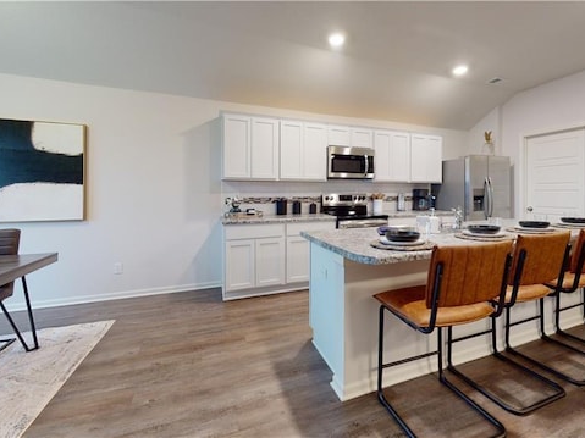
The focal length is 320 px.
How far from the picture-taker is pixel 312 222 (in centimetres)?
394

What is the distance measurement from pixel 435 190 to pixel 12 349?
5.42m

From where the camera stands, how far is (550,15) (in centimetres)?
272

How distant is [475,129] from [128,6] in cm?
524

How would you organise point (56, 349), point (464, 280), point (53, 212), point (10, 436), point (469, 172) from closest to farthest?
point (464, 280) → point (10, 436) → point (56, 349) → point (53, 212) → point (469, 172)

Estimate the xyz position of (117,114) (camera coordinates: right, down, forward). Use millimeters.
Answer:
(-1949, -1196, 3846)

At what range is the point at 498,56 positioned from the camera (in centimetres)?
350

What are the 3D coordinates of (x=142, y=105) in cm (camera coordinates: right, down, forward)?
(-171, -132, 391)

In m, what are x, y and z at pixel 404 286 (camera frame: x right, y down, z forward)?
(0.70, 0.42, 1.88)

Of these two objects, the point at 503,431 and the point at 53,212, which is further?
the point at 53,212

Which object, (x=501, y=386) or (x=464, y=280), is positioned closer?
(x=464, y=280)

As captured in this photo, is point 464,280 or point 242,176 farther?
point 242,176

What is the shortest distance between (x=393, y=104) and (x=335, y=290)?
11.9 ft

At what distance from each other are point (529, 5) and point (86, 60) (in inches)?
170

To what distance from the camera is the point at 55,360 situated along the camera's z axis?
2.46m

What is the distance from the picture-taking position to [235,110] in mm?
4214

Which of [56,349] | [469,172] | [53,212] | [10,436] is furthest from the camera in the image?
[469,172]

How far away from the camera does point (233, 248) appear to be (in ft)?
12.0

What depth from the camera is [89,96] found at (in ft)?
12.3

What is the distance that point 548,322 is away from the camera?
7.81 feet

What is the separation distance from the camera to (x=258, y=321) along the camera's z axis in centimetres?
302

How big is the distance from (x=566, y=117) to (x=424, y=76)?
204 cm

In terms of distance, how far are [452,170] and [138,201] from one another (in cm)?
450
